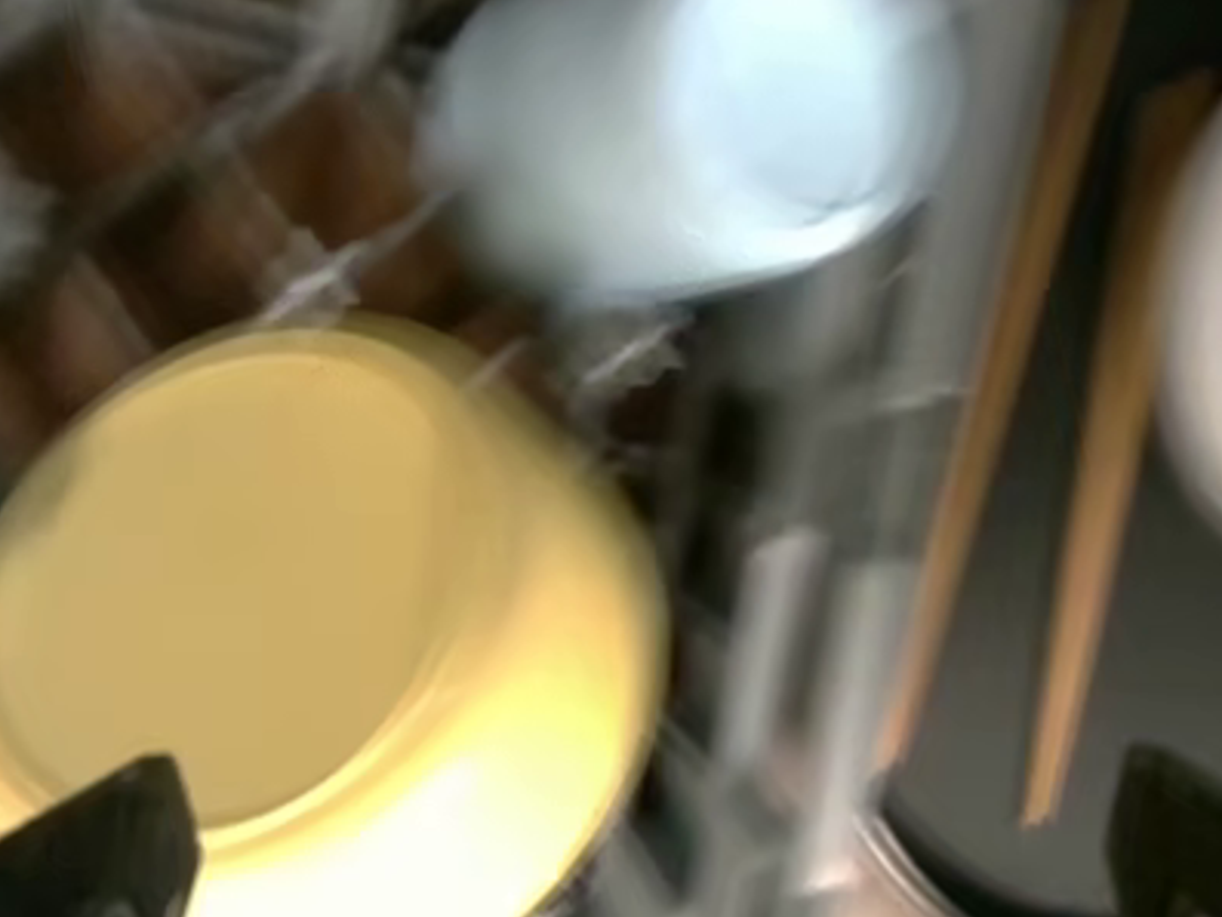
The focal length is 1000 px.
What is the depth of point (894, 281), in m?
0.19
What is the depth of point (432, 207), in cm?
23.6
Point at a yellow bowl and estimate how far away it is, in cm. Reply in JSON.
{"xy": [309, 589], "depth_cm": 15.0}
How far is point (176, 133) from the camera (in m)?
0.21
